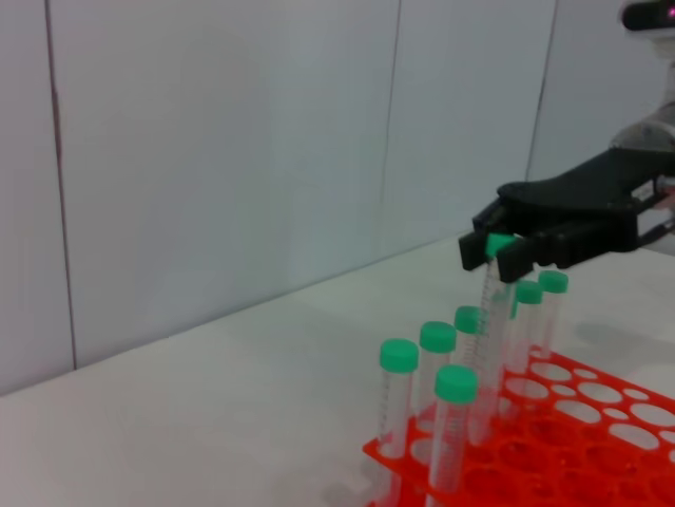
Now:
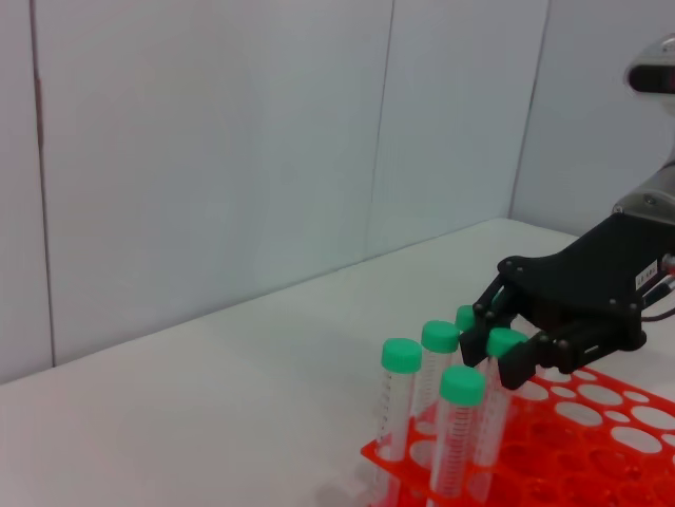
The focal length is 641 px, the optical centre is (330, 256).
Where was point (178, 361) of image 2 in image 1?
[193, 362]
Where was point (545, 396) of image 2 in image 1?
[545, 394]
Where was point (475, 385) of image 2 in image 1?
[468, 383]
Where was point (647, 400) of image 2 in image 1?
[646, 398]
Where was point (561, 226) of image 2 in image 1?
hidden
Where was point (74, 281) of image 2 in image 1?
[92, 286]
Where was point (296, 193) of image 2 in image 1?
[308, 197]
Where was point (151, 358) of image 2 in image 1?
[166, 359]
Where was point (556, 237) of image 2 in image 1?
hidden
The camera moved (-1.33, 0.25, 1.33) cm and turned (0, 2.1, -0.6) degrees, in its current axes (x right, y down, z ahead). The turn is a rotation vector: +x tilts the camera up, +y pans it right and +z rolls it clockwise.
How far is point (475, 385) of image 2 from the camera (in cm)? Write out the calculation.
In image 1: (468, 383)
Lens distortion: small
With the camera's turn undone = (468, 383) rotated by (0, -2.1, 0.6) degrees = (442, 383)
Parallax in x = 442 - 475 = -33 px
Pixels from centre = 442 - 330 = 112 px
Depth = (focal length * move right - pixels from centre * move ahead) / parallax = (641 * (-1.33) - 112 * 1.33) / (-33) = (-852.53 - 148.96) / (-33) = -1001.49 / (-33) = 30.3 cm
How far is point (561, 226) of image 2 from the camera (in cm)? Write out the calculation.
In image 1: hidden, so can't triangulate
Estimated depth ≈ 100.9 cm
